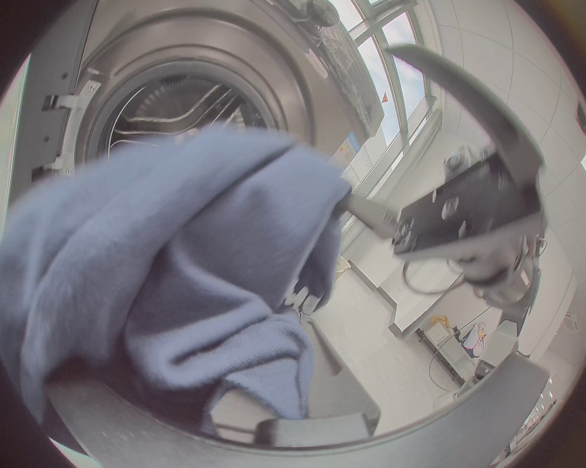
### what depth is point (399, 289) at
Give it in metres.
2.134

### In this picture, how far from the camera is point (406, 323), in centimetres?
127.0

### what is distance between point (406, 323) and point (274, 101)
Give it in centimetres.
195.5

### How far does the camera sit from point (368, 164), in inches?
68.9

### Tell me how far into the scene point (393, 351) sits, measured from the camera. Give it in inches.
40.6

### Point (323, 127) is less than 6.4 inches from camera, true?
no

